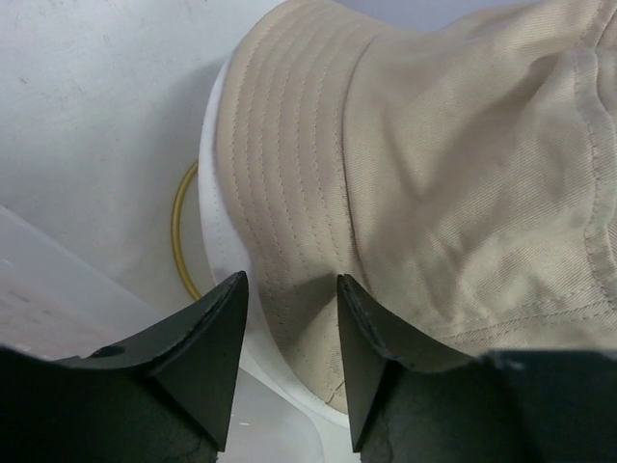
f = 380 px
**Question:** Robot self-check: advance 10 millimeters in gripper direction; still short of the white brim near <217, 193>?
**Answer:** Yep.

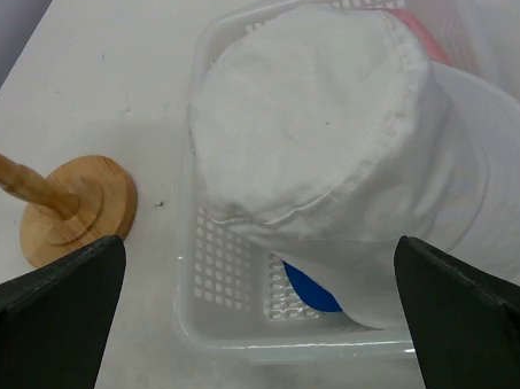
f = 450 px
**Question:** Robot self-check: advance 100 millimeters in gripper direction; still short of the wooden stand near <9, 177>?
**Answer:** Yep.

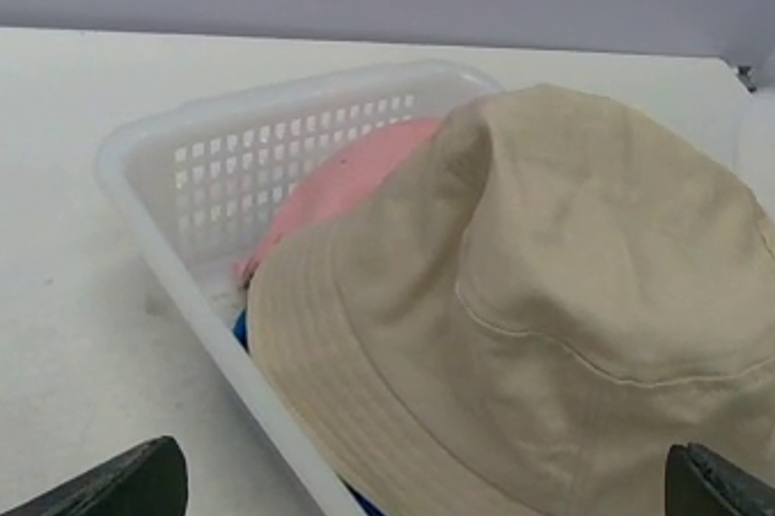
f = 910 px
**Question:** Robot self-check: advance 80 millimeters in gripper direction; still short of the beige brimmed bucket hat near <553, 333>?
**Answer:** Yep.

